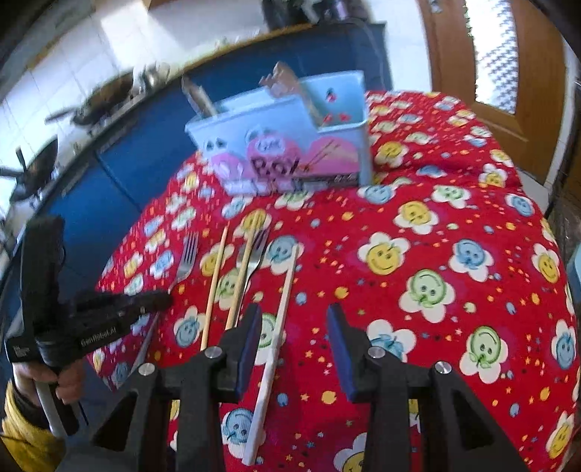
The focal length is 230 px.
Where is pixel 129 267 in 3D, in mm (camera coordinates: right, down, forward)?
(-235, 41, 273)

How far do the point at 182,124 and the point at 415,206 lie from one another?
0.76 metres

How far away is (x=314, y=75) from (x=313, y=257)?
1019 millimetres

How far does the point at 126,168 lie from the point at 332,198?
71.1 cm

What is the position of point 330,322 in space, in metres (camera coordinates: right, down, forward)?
(0.020, 0.043, 0.106)

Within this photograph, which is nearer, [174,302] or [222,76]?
[174,302]

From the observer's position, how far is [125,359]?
0.580ft

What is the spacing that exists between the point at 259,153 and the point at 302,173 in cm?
4.9

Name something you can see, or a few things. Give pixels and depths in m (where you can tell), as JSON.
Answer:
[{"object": "white chopstick", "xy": [281, 321], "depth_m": 0.155}, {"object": "box", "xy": [292, 141], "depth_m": 0.202}, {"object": "wooden door", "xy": [498, 48]}]

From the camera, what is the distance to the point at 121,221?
65.3 cm

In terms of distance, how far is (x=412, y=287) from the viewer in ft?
0.46

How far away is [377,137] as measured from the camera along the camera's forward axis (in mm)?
272

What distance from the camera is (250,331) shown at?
3.67 inches

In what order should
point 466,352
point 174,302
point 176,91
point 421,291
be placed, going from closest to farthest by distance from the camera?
point 466,352 < point 421,291 < point 174,302 < point 176,91

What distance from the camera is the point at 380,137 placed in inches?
10.66

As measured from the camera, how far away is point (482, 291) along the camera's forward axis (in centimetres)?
11.7

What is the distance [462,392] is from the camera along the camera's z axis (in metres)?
0.04

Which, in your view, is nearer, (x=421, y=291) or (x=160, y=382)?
(x=160, y=382)
